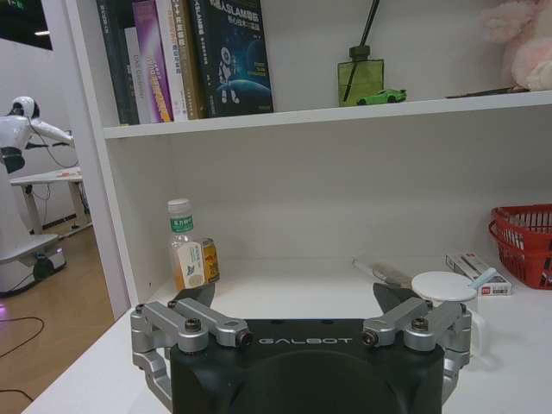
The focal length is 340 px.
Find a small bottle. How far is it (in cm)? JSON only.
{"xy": [365, 82], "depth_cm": 65.8}
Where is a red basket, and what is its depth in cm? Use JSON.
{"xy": [522, 228], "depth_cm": 57.5}
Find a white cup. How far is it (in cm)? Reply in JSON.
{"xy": [435, 286], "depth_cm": 45.3}
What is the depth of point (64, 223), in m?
4.18
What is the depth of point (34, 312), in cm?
214.1
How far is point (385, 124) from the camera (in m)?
0.71
